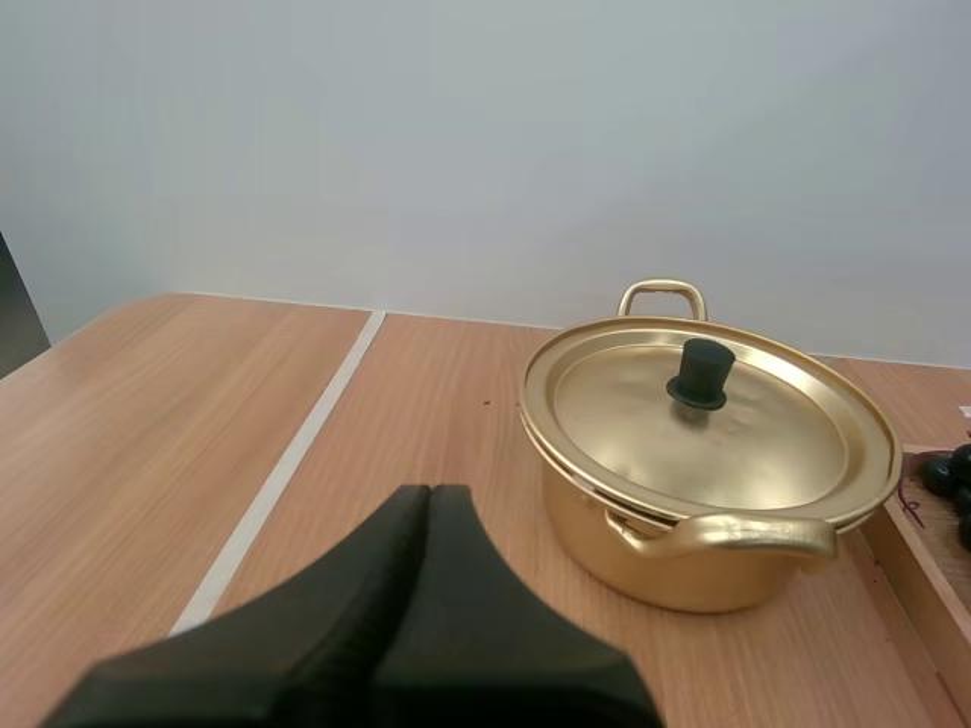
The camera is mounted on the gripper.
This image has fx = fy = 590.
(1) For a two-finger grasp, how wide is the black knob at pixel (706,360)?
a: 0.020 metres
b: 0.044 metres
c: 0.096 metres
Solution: a
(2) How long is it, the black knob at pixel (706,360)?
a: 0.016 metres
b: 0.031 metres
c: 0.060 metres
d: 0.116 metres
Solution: b
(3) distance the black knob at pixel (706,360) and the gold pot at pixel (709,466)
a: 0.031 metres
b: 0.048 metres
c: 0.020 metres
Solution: b
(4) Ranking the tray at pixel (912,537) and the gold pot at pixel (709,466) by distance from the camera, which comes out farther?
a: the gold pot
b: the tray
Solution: b
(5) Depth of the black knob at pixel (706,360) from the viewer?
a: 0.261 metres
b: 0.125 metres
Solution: a
